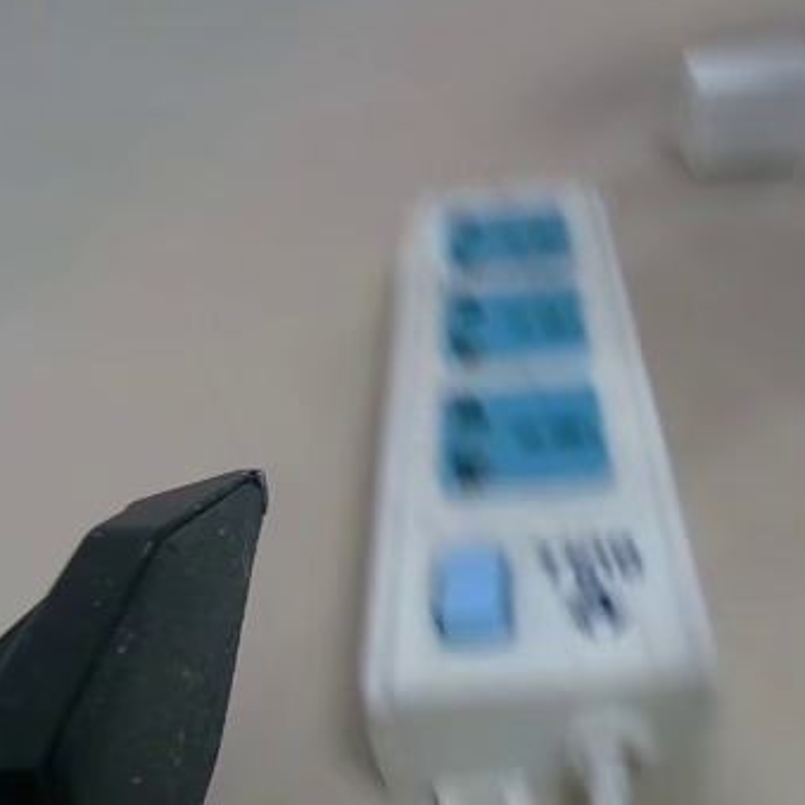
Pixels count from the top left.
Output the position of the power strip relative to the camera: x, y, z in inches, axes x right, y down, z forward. (0.3, 1.3, 6.0)
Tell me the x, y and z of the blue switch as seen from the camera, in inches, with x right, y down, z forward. (-0.1, 1.1, 6.0)
